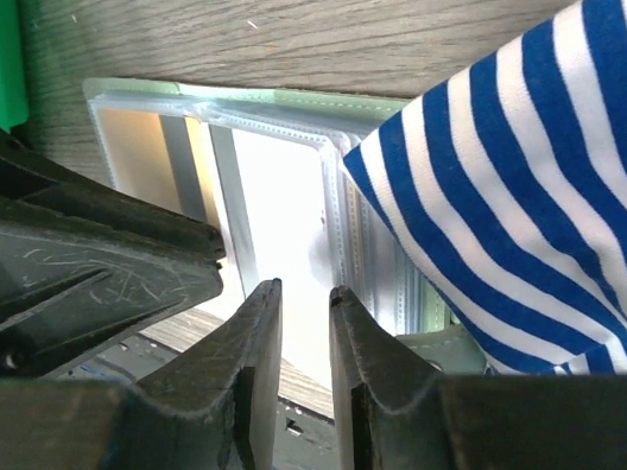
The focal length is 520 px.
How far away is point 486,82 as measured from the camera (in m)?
0.09

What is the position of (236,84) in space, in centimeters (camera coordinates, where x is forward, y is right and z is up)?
(16.3, -2.4, 4.8)

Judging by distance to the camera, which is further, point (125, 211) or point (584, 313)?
point (125, 211)

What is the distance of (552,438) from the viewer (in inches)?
1.25

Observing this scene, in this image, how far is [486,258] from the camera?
0.355ft

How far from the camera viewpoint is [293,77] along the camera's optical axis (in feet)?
0.48

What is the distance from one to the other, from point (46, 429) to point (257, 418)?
58mm

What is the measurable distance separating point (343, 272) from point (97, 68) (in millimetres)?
138

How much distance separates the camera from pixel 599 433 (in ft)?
0.10

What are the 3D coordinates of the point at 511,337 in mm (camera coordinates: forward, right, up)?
(116, 45, -23)

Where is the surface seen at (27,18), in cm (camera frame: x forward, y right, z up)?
(22.5, -12.6, 9.6)

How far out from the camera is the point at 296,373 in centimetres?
21.6

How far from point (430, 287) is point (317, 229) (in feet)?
0.12

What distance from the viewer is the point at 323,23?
13.3 centimetres

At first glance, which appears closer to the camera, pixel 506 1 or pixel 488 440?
pixel 488 440

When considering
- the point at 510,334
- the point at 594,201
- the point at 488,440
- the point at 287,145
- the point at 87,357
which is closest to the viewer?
the point at 488,440

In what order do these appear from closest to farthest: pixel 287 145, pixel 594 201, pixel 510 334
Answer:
1. pixel 594 201
2. pixel 510 334
3. pixel 287 145

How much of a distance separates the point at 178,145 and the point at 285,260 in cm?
5.7

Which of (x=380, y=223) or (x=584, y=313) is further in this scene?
(x=380, y=223)

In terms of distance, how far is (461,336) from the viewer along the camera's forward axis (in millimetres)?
130

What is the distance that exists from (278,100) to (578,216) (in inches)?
3.59

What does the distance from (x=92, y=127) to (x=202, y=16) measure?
101 millimetres

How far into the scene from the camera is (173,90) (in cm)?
18.3
